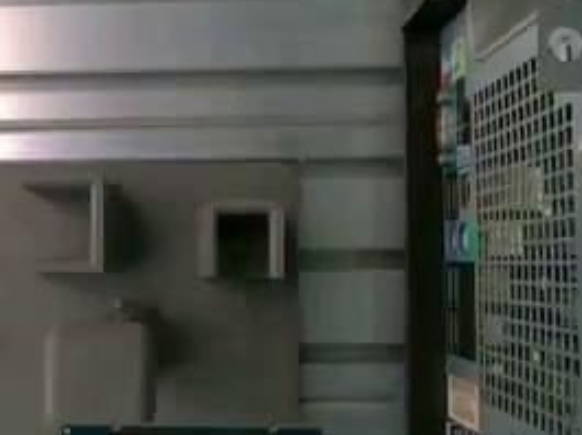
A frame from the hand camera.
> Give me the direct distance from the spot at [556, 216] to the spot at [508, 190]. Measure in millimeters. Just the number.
41
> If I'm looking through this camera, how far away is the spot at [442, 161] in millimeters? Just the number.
362
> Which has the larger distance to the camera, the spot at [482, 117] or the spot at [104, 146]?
spot at [104, 146]
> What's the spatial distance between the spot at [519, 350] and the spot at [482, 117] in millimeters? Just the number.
85
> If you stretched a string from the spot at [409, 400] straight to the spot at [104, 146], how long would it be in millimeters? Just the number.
167
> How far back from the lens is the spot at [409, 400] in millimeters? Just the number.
366
